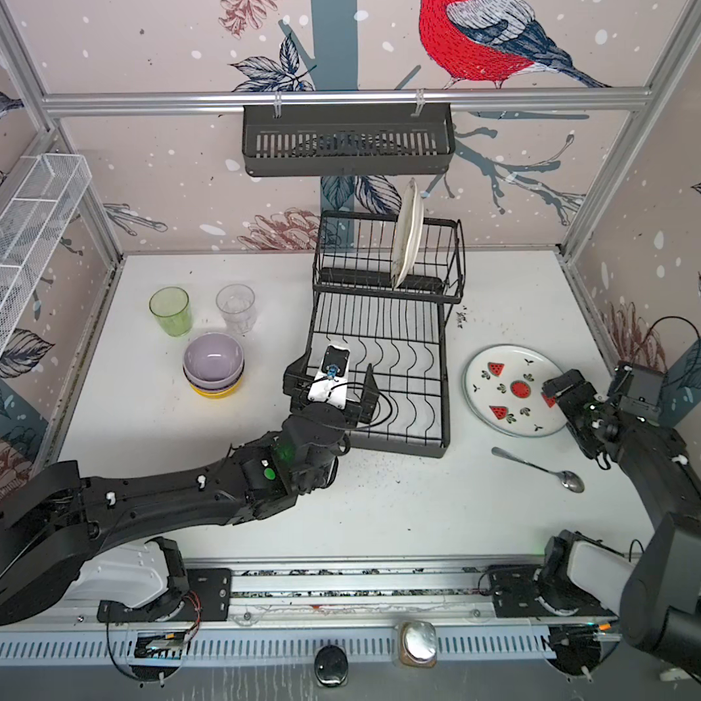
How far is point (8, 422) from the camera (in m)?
0.88
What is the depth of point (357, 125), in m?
0.96
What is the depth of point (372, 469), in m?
0.88
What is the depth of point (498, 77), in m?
0.95
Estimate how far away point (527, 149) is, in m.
1.06
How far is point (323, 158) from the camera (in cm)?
107.8
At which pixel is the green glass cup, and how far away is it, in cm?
(170, 305), 102.7 cm
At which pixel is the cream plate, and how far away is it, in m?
(408, 241), 0.767 m
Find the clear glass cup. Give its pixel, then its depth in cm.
(236, 301), 108.6 cm
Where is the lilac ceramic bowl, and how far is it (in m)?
(215, 361), 0.959 m
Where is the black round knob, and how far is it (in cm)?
(330, 666), 60.7 cm
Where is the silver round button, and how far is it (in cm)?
(415, 638), 62.2 cm
